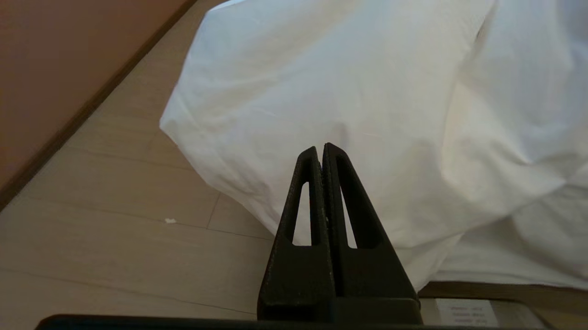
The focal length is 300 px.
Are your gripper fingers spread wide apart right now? No, the two fingers are close together at their tips.
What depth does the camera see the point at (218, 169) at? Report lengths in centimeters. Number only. 35.4
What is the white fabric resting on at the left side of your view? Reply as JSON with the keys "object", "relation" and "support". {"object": "white fabric", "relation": "on", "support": "floor"}
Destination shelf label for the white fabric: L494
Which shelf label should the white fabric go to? Shelf label L494
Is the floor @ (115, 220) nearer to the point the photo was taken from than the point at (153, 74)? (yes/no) Yes
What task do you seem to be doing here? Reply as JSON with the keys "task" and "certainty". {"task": "possibly picking up or handling a white cloth", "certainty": "low"}
